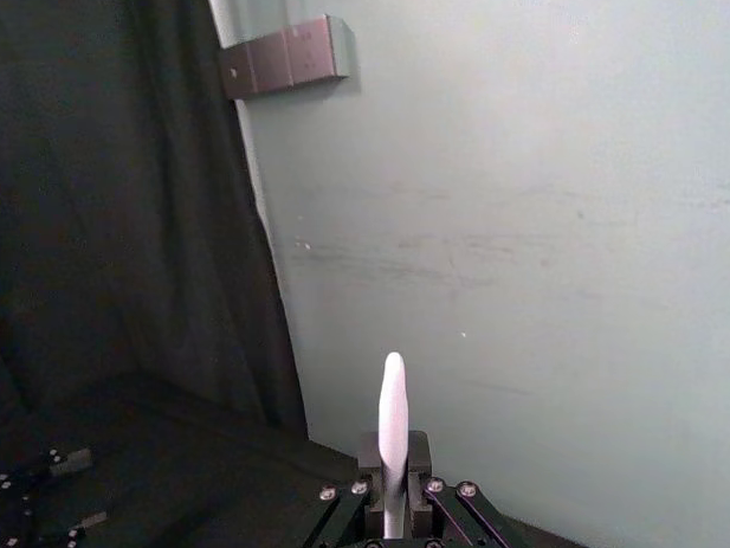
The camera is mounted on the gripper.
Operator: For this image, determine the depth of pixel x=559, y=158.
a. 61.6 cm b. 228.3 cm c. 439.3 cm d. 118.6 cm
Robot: a
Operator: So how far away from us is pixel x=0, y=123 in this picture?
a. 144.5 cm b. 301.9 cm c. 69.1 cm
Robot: c
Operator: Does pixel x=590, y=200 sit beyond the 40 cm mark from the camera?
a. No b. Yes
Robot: b
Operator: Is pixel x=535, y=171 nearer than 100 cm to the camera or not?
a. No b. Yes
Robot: b
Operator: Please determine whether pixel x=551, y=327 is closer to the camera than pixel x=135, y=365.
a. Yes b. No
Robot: a
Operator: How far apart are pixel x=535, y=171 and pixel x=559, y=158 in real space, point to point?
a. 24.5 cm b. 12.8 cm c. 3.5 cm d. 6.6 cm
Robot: c
